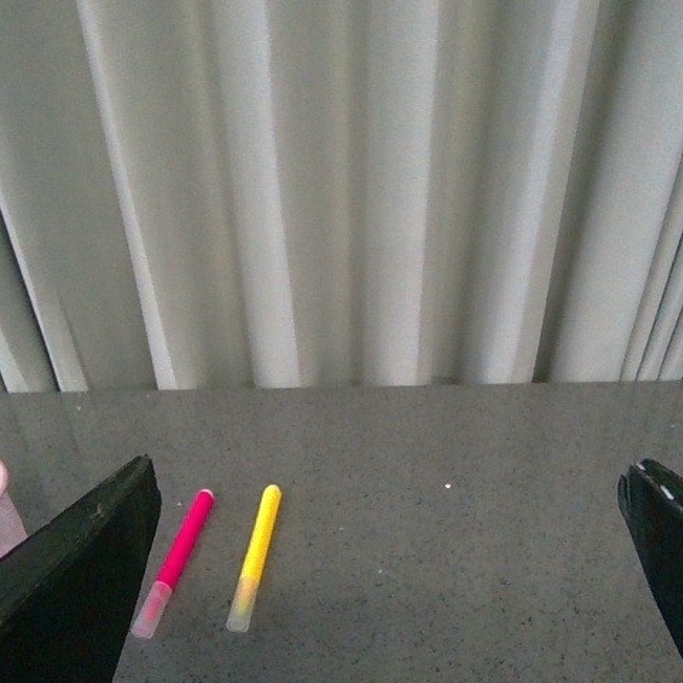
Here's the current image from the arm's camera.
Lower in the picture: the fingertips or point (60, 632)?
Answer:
point (60, 632)
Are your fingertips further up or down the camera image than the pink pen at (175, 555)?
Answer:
up
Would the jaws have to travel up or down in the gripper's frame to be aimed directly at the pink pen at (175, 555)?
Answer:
down
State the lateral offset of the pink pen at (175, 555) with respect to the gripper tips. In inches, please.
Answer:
left 5.2
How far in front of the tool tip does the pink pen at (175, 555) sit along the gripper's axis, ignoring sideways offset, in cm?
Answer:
21.9
